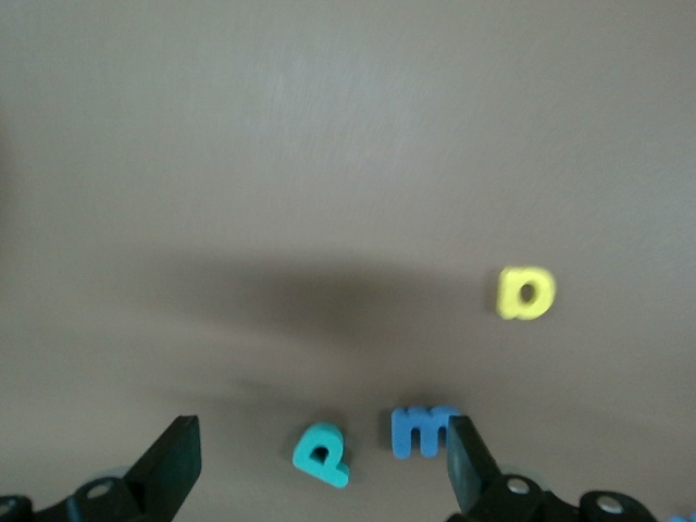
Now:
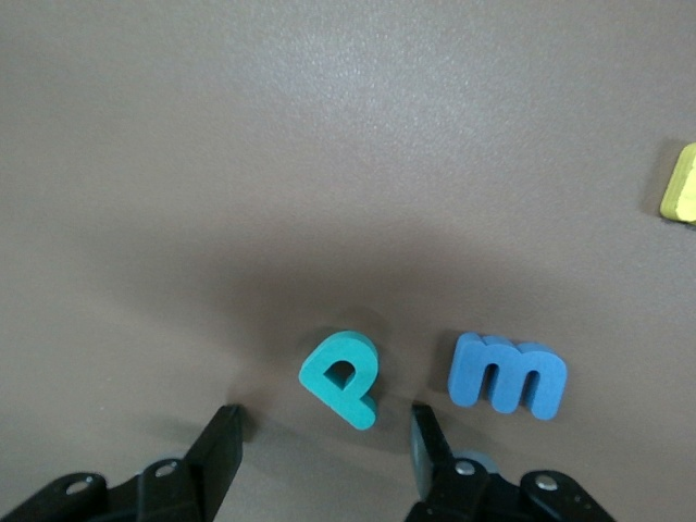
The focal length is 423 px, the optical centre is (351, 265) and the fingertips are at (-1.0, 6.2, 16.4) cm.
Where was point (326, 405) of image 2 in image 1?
[314, 476]
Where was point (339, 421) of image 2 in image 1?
[324, 485]
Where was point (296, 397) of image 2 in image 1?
[292, 476]
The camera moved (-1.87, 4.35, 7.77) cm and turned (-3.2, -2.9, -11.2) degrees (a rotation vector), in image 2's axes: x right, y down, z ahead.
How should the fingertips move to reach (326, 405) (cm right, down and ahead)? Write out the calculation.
Same point in image 1: (314, 476)
Lens distortion: small
With the camera's turn undone = (314, 476) rotated by (3.2, 2.9, 11.2) degrees = (299, 438)
Parallax in y = 438 - 405 = 33 px
Pixels from centre = 438 - 265 = 173 px
Depth = (focal length · move down - pixels from centre · move ahead) / parallax = (423 · 4.35 - 173 · 7.77) / 33 = (1840.05 - 1344.21) / 33 = 495.84 / 33 = 15.0 cm
Right of the camera = (x - centre x) · depth / focal length = (326 - 351) · 15.0 / 423 = -0.9 cm
Down from the camera = (y - centre y) · depth / focal length = (405 - 265) · 15.0 / 423 = 5.0 cm
Offset = (right, down, depth) - fingertips = (-0.9, 5.0, 15.0) - (-1.0, 6.2, 16.4) = (0.1, -1.2, -1.4) cm
Between the fingers? maybe
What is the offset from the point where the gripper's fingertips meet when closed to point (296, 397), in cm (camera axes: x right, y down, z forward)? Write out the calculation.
Same point in image 1: (292, 476)
Lens distortion: small
With the camera's turn undone = (292, 476) rotated by (3.2, 2.9, 11.2) degrees = (279, 433)
Parallax in y = 433 - 397 = 36 px
Pixels from centre = 433 - 265 = 168 px
Depth = (focal length · move down - pixels from centre · move ahead) / parallax = (423 · 4.35 - 168 · 7.77) / 36 = (1840.05 - 1305.36) / 36 = 534.69 / 36 = 14.9 cm
Right of the camera = (x - centre x) · depth / focal length = (296 - 351) · 14.9 / 423 = -1.9 cm
Down from the camera = (y - centre y) · depth / focal length = (397 - 265) · 14.9 / 423 = 4.6 cm
Offset = (right, down, depth) - fingertips = (-1.9, 4.6, 14.9) - (-1.0, 6.2, 16.4) = (-0.9, -1.6, -1.5) cm
Between the fingers? maybe
